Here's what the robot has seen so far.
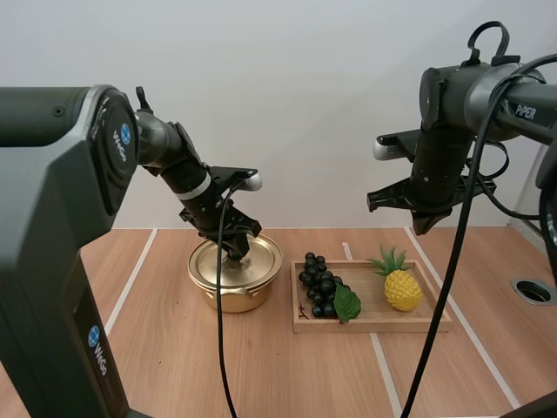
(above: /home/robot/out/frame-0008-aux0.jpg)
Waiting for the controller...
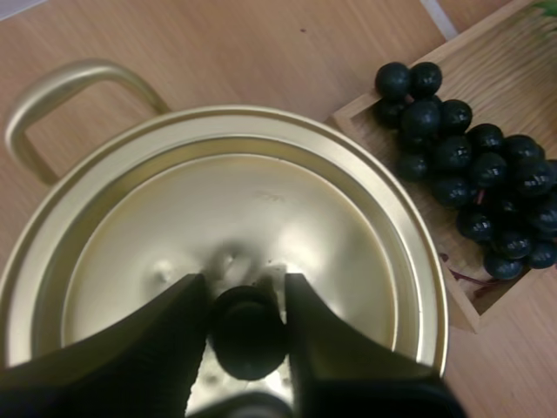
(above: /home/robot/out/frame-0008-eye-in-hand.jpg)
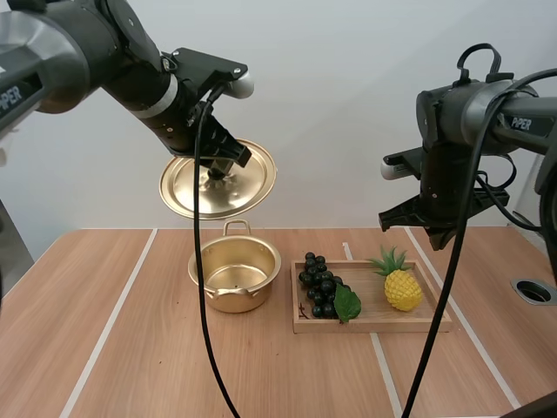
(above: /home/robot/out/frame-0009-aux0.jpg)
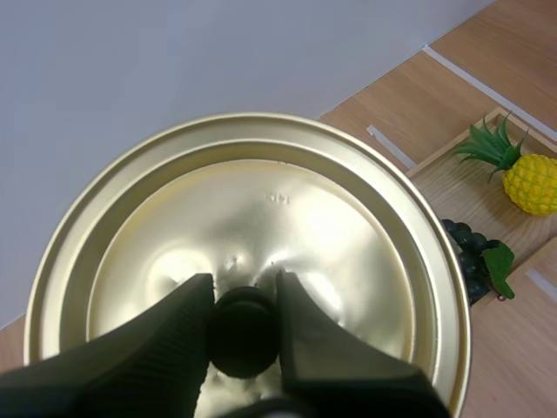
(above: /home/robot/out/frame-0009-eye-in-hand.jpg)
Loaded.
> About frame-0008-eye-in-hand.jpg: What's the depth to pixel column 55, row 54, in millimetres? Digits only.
195
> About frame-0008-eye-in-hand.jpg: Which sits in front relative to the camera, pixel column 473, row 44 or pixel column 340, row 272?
pixel column 340, row 272
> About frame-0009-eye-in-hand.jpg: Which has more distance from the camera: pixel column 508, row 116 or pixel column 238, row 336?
pixel column 508, row 116
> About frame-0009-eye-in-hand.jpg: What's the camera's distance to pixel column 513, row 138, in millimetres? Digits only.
426
